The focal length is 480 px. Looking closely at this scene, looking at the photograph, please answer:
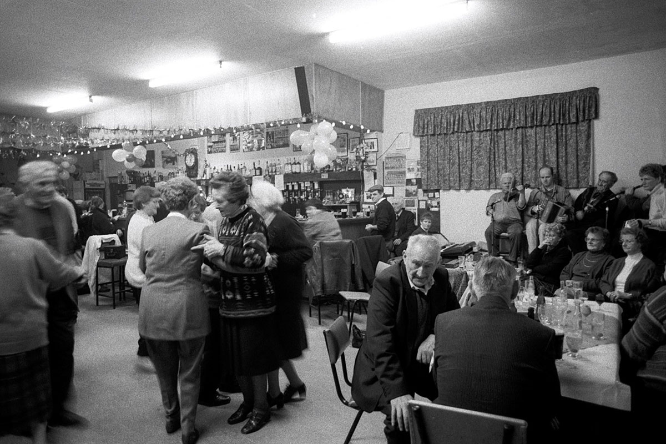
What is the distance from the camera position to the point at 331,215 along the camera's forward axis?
5977mm

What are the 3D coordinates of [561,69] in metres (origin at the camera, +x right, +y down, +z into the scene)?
(3.59, -2.40, 7.49)

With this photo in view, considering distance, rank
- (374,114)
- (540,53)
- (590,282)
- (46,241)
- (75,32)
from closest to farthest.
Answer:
1. (46,241)
2. (590,282)
3. (75,32)
4. (540,53)
5. (374,114)

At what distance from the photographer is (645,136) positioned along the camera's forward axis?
273 inches

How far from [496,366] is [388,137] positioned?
774 cm

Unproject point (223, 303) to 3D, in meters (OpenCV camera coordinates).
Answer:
(-0.69, 0.51, 3.01)

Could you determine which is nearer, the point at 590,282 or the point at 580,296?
the point at 580,296

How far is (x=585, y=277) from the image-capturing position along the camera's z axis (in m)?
4.77

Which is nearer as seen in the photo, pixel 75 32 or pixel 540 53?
pixel 75 32

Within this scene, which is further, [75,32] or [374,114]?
[374,114]

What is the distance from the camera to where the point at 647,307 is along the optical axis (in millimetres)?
2039

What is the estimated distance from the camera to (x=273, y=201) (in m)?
3.46

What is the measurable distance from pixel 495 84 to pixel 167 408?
23.6 ft

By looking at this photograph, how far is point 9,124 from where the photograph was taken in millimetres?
9164

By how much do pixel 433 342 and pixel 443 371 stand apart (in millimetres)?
474

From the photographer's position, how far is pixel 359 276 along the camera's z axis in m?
6.04

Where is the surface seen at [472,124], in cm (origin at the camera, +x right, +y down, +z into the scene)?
(239, -168, 817)

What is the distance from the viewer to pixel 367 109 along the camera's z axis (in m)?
8.62

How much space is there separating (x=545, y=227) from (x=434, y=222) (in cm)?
256

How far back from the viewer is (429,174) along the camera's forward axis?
869cm

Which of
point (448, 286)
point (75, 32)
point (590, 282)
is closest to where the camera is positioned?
point (448, 286)

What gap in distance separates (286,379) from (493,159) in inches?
221

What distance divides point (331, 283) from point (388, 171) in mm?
3798
